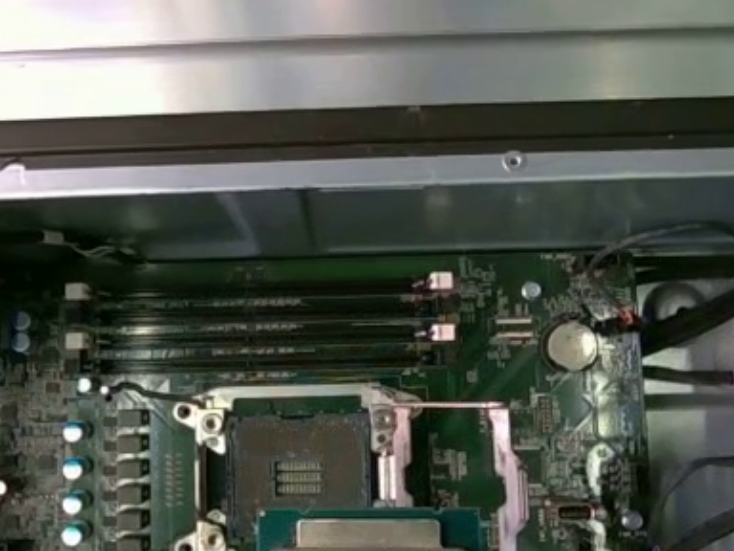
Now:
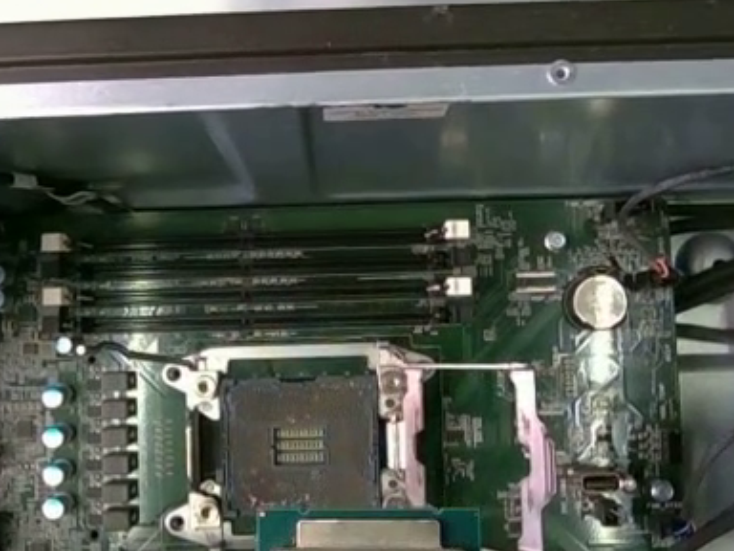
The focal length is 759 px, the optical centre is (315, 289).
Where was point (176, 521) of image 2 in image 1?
[185, 548]
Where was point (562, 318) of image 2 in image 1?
[539, 361]
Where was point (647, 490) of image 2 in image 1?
[618, 520]
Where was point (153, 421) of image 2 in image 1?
[165, 455]
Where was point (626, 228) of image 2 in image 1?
[594, 279]
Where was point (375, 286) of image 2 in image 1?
[368, 331]
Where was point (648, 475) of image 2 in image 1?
[619, 505]
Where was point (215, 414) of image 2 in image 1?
[221, 448]
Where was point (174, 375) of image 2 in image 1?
[184, 413]
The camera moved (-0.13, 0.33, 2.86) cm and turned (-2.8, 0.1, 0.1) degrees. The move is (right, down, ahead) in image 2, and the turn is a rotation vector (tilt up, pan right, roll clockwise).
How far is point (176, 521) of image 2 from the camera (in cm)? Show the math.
Same point in image 1: (185, 548)
Lens distortion: small
With the camera's turn undone = (185, 548) rotated by (2.8, -0.1, -0.1) degrees = (186, 508)
Parallax in y = 508 - 521 = -13 px
Pixels from centre = 508 - 289 = 219 px
Depth = (focal length * move down - pixels from centre * move ahead) / parallax = (759 * 0.33 - 219 * 2.86) / (-13) = (250.47 - 626.34) / (-13) = -375.87 / (-13) = 28.9 cm
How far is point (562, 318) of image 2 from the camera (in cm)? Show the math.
Same point in image 1: (539, 361)
Lens distortion: small
With the camera's turn undone = (539, 361) rotated by (2.8, -0.1, -0.1) degrees = (537, 323)
Parallax in x = 537 - 562 = -25 px
Pixels from centre = 537 - 315 = 222 px
Depth = (focal length * move right - pixels from centre * move ahead) / parallax = (759 * (-0.13) - 222 * 2.86) / (-25) = (-98.67 - 634.92) / (-25) = -733.59 / (-25) = 29.3 cm
